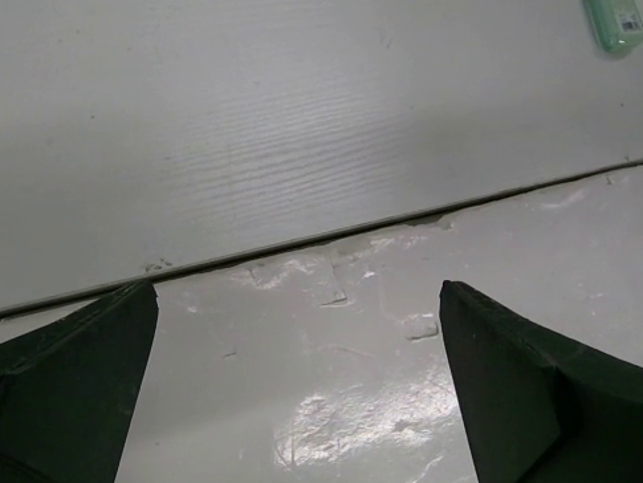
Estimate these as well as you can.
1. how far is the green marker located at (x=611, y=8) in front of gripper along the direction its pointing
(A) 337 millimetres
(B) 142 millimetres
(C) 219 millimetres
(C)
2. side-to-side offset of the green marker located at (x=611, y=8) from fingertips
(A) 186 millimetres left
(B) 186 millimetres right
(B)
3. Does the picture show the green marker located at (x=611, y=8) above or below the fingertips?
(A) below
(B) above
(B)
